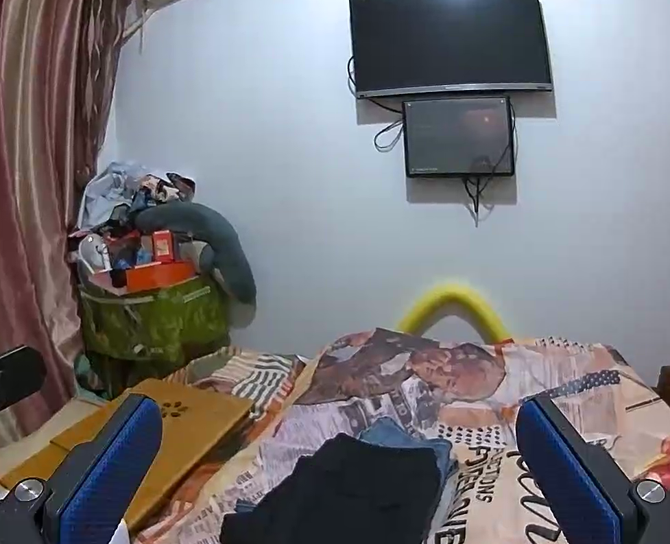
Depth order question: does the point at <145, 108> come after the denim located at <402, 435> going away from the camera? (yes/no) Yes.
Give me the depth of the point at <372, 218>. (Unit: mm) 1639 millimetres.
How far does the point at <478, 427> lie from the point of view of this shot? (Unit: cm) 69.5 centimetres.
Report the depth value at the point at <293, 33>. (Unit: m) 1.585 metres.
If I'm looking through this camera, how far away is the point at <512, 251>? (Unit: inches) 58.2 inches.
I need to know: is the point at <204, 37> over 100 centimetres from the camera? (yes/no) Yes.
